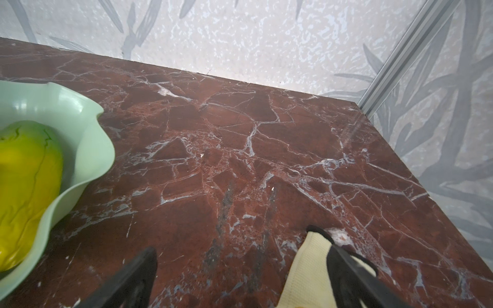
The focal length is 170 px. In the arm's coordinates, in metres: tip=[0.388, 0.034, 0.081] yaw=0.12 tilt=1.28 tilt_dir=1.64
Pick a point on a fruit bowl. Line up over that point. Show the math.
Fruit bowl: at (48, 104)
Where the gripper would land: (225, 287)
Offset right in the picture ≈ -0.193 m
Offset up in the picture ≈ 0.131 m
Picture right, in the arm's axes = (cos(yaw), sin(yaw)) = (cos(0.12), sin(0.12)) = (0.993, 0.120)
Picture up, in the arm's axes = (-sin(yaw), cos(yaw)) = (-0.120, 0.993)
Move = offset right × picture right + offset up × picture up = -0.193 × (0.993, 0.120) + 0.131 × (-0.120, 0.993) = (-0.207, 0.107) m
Target = tip + move = (0.388, 0.034) + (-0.207, 0.107) = (0.181, 0.141) m
Length of the move = √((-0.207)² + 0.107²) = 0.233 m
Lined up before moving (within 0.02 m)? 0.233 ≥ 0.02, so no
